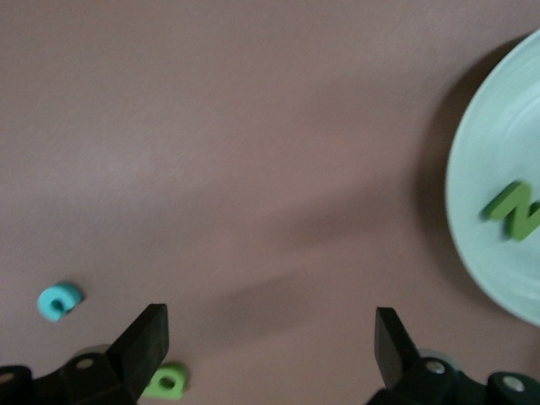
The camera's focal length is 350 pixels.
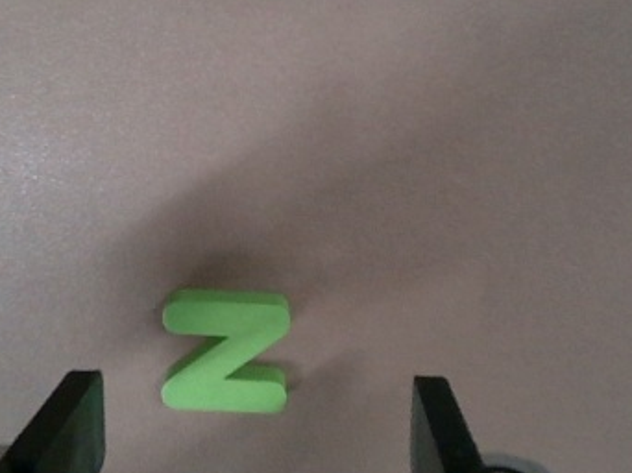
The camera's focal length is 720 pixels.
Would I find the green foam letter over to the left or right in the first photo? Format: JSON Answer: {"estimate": "right"}
